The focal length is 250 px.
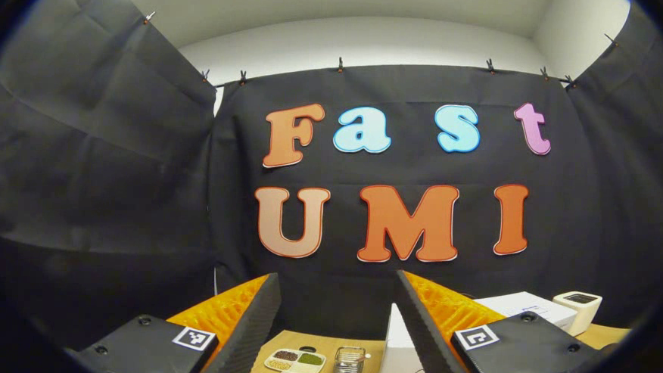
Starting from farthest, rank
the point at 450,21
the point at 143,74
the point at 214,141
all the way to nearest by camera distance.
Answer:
the point at 450,21 → the point at 214,141 → the point at 143,74

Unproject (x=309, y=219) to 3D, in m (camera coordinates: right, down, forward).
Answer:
(-0.084, 0.144, 0.904)

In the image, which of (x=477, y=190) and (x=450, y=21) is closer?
(x=477, y=190)

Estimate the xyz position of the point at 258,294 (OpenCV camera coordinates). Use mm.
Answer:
(-42, 72, 124)

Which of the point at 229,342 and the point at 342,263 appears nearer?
the point at 229,342

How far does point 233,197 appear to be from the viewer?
103.5 centimetres

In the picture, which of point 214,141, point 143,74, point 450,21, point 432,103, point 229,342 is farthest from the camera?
point 450,21

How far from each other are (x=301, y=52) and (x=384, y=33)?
752 mm

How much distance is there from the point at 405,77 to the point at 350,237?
2.826ft

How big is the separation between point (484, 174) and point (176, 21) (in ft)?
9.81

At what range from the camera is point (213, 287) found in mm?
896

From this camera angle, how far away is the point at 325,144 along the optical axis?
3.224ft

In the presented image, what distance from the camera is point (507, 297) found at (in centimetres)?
48.8

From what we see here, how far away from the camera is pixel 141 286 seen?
0.55 meters

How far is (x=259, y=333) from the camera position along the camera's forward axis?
0.344 ft

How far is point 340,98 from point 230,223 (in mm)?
818

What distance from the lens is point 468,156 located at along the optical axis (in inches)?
32.10

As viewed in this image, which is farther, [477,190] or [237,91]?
[237,91]

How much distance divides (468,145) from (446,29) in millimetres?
1714

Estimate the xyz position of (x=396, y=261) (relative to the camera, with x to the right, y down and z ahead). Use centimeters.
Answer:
(22.9, 30.2, 79.7)

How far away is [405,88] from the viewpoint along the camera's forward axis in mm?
986

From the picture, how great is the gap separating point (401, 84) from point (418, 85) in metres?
0.08

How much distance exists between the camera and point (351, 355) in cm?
63.5
